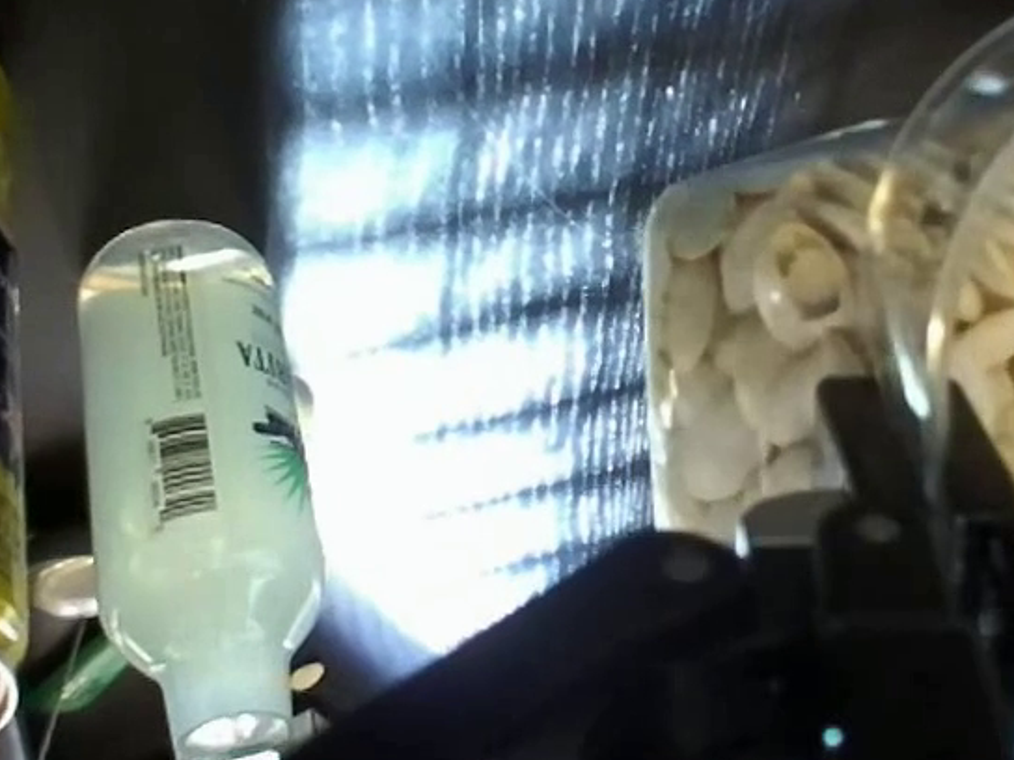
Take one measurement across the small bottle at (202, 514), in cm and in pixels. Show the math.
True span ≈ 4.6 cm
Edge pixels: (93, 525), (308, 504)
Apparent span = √((308 - 93)² + (525 - 504)²) = 216 px
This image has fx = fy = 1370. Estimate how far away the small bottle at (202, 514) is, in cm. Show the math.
Depth = focal length · true span / apparent span = 1370 · 4.6 / 216 = 29.2 cm
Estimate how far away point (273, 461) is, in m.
0.312
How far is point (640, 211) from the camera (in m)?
0.401
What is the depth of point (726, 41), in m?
0.361
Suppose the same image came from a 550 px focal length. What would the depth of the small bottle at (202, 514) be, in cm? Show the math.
Depth = focal length · true span / apparent span = 550 · 4.6 / 216 = 11.7 cm
